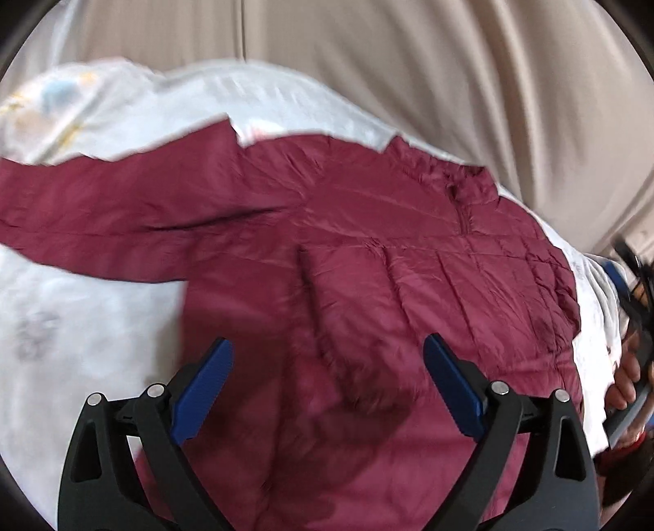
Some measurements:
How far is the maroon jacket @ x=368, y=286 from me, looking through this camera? Depth: 0.201 meters.
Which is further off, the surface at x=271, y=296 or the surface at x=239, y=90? Probably the surface at x=239, y=90.
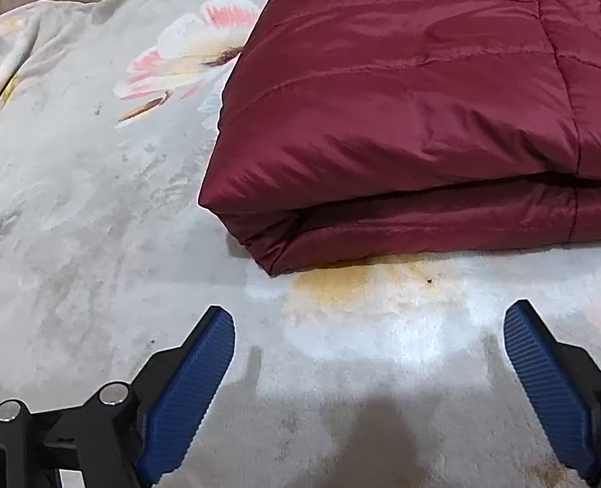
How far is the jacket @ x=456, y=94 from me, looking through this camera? Depth: 0.126 meters.
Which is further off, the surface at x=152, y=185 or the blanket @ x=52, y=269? Probably the surface at x=152, y=185.
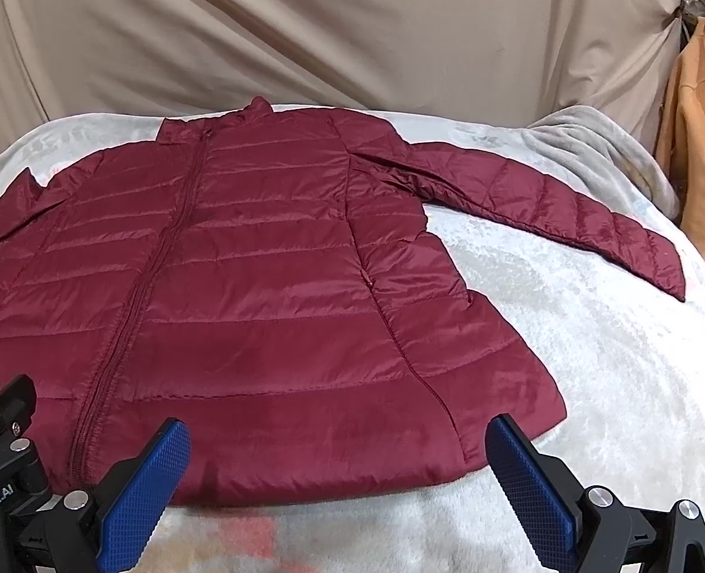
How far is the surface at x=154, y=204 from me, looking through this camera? Depth: 0.361 meters.
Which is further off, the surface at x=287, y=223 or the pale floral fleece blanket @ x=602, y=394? Probably the surface at x=287, y=223.
